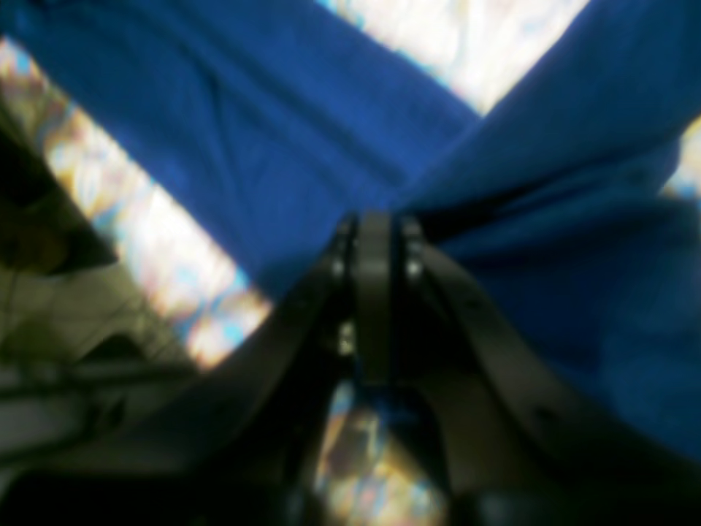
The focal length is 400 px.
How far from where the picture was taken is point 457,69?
0.220 meters

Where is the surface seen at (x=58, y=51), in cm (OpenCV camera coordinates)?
(-18.5, -13.5, 27.0)

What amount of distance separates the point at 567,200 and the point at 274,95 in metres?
0.168

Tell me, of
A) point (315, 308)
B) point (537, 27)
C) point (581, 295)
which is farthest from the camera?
point (537, 27)

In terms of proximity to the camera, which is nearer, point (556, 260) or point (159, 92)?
point (556, 260)

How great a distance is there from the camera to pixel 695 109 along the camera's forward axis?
0.586 feet

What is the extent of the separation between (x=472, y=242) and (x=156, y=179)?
0.181 meters

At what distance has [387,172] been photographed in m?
0.214

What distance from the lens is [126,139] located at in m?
0.247

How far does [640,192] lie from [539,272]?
0.056 metres

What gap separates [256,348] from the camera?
0.232 feet

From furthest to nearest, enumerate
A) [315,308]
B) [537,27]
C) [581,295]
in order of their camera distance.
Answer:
[537,27]
[581,295]
[315,308]

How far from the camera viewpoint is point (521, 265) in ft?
0.561

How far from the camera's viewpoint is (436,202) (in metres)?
0.169

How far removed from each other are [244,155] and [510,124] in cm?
14.4

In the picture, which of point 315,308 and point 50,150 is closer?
point 315,308

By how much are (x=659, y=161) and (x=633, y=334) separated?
8.2 centimetres

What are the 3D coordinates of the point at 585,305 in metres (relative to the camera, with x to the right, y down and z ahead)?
(0.100, 0.018, 0.161)

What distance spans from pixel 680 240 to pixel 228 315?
21.9 cm

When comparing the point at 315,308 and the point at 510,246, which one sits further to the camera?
the point at 510,246

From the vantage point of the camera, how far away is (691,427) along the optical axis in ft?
0.471

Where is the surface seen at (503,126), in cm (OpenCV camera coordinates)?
(6.4, -5.7, 16.1)

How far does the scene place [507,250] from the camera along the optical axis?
170 millimetres
